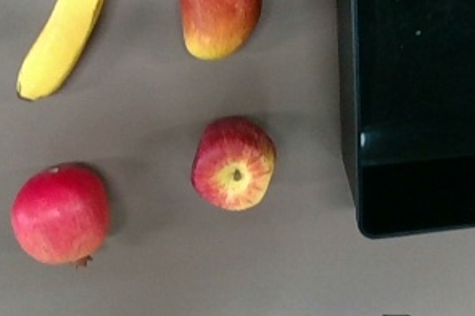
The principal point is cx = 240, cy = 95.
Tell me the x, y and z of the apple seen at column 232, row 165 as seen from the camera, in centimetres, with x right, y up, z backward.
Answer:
(-0.6, -5.4, -48.6)
